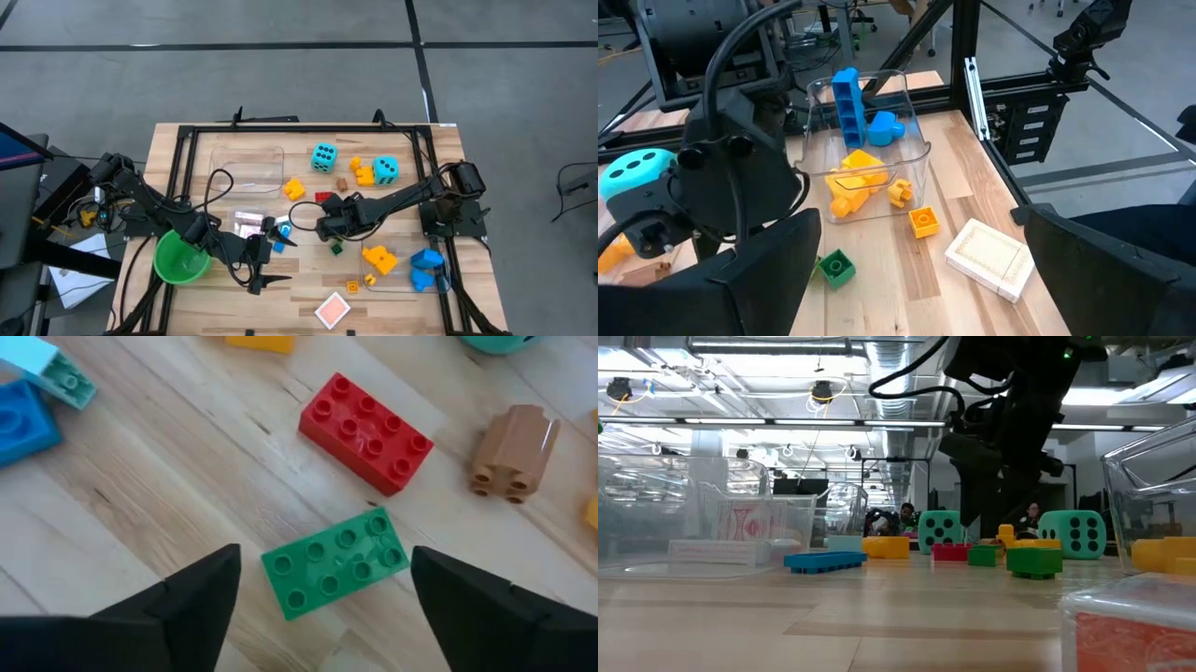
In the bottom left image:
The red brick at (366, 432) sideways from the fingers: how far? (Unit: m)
right by 0.024 meters

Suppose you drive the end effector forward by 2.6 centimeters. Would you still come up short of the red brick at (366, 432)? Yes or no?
yes

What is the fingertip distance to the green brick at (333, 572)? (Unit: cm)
about 3.0 centimeters

